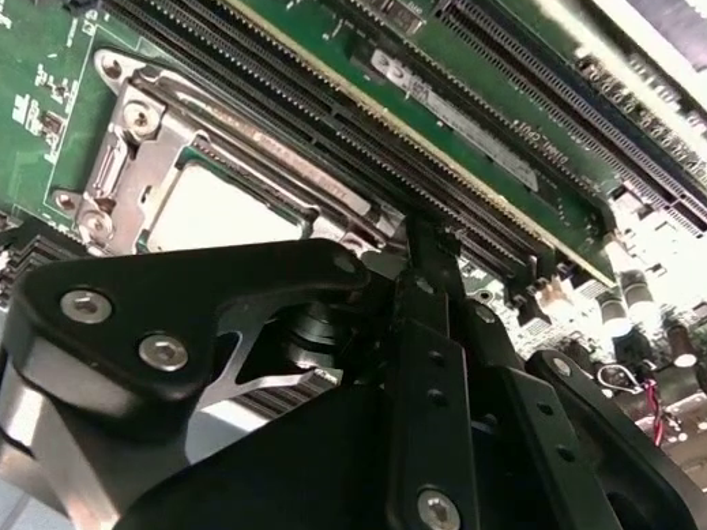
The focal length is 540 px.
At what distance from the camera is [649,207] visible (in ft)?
0.464

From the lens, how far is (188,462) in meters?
0.072

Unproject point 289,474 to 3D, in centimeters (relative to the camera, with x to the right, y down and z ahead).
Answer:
(-0.8, 2.6, 6.8)

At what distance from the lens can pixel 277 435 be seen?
0.073 m

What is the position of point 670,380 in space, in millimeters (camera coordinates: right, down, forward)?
(105, 38, 171)

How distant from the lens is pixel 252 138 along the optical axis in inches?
5.92

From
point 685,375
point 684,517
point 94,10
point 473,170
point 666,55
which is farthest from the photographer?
point 685,375

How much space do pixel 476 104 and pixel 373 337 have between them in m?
0.063

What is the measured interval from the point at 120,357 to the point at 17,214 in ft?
0.496

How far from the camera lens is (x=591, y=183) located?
14.0cm

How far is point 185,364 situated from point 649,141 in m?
0.117

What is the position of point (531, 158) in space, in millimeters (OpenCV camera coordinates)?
(45, -27, 134)

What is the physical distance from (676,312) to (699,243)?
1.08 inches

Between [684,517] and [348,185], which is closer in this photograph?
[684,517]

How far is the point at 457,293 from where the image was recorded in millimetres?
129

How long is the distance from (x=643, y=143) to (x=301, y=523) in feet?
0.373

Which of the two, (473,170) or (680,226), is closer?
(473,170)

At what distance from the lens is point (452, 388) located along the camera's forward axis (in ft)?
0.280

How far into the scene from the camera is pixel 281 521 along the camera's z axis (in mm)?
62

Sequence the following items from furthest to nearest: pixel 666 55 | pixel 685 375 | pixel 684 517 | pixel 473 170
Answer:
1. pixel 685 375
2. pixel 473 170
3. pixel 684 517
4. pixel 666 55

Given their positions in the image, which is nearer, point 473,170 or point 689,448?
point 473,170

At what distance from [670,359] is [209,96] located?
16.4 centimetres

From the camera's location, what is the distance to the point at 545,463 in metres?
0.076
